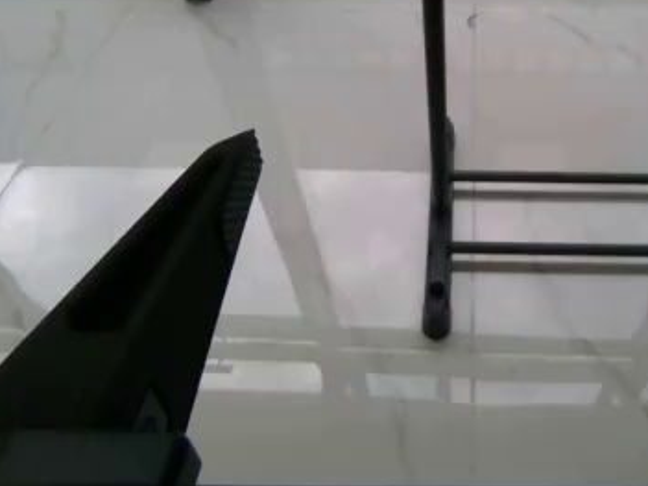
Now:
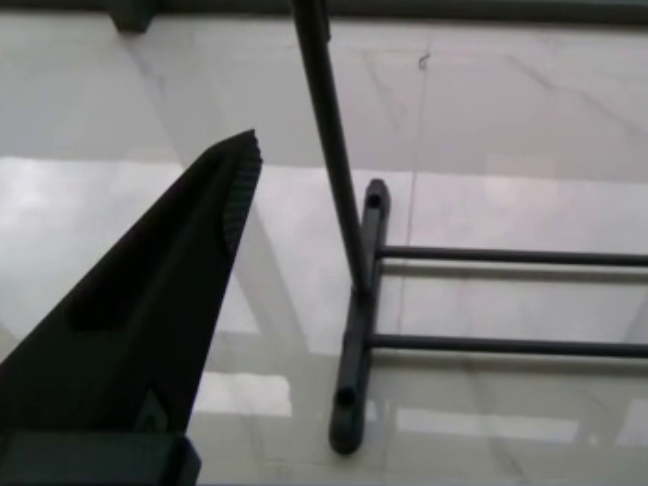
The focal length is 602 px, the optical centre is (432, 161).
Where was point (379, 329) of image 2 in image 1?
[457, 240]
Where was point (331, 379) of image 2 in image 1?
[420, 279]
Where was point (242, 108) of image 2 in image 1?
[309, 63]
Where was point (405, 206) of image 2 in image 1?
[467, 140]
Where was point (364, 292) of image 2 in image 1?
[443, 208]
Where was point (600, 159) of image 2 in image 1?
[641, 100]
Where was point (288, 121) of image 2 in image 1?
[353, 73]
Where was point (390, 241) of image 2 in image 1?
[458, 167]
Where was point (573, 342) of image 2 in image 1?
[631, 246]
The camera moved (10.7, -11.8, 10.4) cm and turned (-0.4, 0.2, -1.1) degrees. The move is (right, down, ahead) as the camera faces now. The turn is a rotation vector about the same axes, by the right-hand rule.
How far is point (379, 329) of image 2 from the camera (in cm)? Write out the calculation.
Match in image 1: (457, 240)
Lens distortion: small
Without the rotation = (457, 240) rotated by (0.4, -0.2, 1.1) degrees = (453, 236)
Shift in y = 236 - 329 = -93 px
Pixels from centre = 236 - 161 = 75 px
Depth = (focal length × move down - pixels from centre × move ahead) / shift = (602 × (-11.8) - 75 × 10.4) / (-93) = (-7103.6 - 780) / (-93) = -7883.6 / (-93) = 84.8 cm
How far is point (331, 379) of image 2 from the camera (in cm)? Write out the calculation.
Match in image 1: (420, 279)
Lens distortion: small
Without the rotation = (420, 279) rotated by (0.4, -0.2, 1.1) degrees = (416, 274)
Shift in y = 274 - 379 = -105 px
Pixels from centre = 274 - 161 = 113 px
Depth = (focal length × move down - pixels from centre × move ahead) / shift = (602 × (-11.8) - 113 × 10.4) / (-105) = (-7103.6 - 1175.2) / (-105) = -8278.8 / (-105) = 78.8 cm
